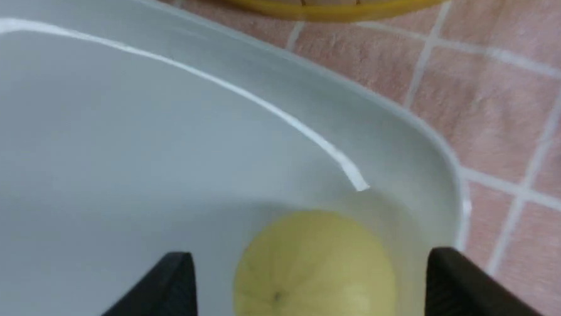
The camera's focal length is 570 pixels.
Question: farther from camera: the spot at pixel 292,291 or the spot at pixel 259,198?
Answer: the spot at pixel 259,198

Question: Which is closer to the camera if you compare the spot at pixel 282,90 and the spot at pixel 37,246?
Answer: the spot at pixel 282,90

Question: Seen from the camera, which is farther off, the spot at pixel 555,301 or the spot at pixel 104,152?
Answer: the spot at pixel 104,152

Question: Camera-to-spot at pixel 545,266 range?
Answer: approx. 8.2 inches

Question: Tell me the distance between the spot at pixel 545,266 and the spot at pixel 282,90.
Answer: approx. 4.6 inches

